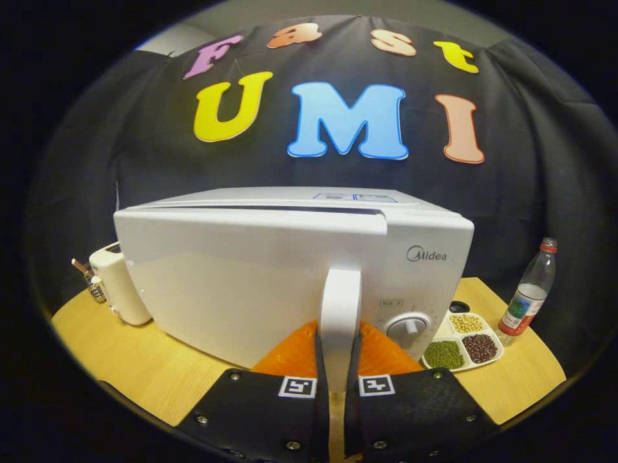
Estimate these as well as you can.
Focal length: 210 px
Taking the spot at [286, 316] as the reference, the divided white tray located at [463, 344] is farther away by 0.058 meters.
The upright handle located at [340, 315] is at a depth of 0.112 meters.
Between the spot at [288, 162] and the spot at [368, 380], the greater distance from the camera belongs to the spot at [288, 162].
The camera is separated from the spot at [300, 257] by 0.135 meters.
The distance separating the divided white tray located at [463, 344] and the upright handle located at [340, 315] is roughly 0.271 meters.
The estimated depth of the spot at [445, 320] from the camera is 0.275 meters.
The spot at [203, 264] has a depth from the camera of 0.155 meters.
